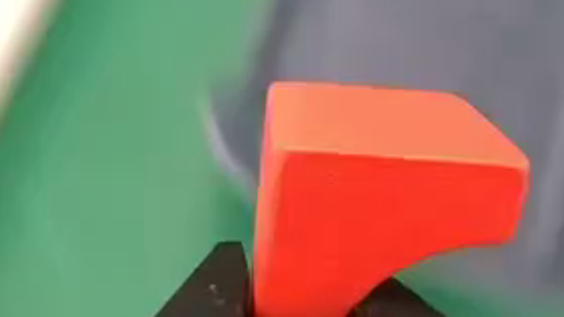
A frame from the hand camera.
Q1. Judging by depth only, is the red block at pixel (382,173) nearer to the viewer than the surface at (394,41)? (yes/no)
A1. yes

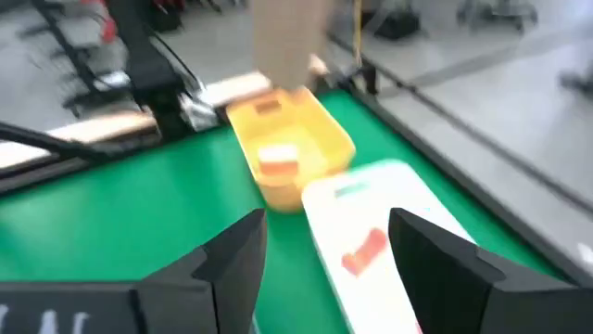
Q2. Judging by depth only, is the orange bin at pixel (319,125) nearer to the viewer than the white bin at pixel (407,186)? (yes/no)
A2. no

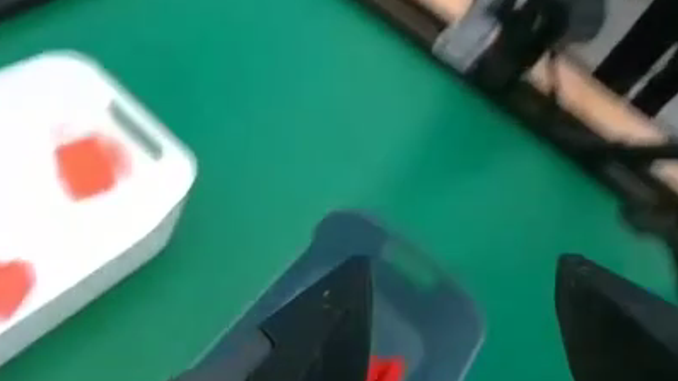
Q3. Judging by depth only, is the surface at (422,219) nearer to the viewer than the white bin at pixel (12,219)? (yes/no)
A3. no

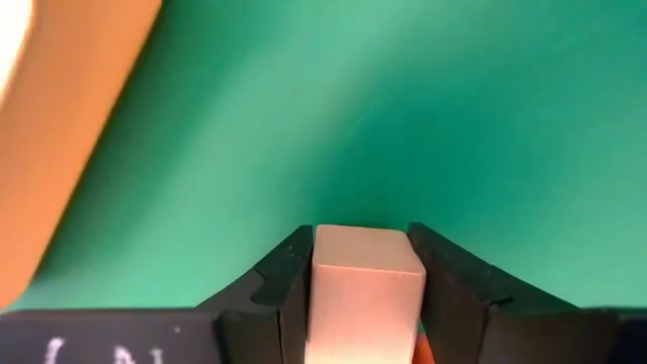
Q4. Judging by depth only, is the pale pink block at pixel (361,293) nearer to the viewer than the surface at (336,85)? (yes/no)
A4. yes

